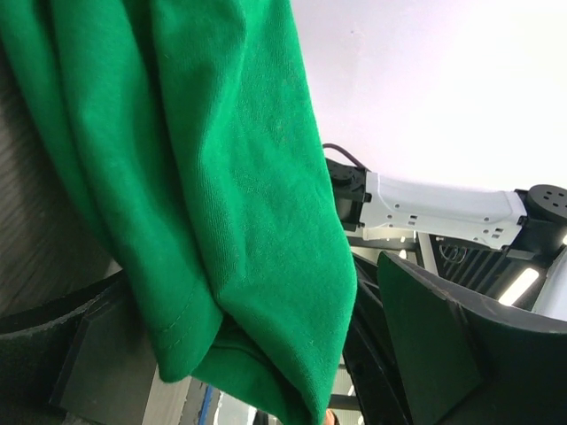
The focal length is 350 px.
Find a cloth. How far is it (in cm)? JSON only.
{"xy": [170, 105], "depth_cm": 9.4}
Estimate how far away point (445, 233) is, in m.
0.450
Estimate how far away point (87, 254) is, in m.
0.119
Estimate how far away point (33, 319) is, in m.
0.073
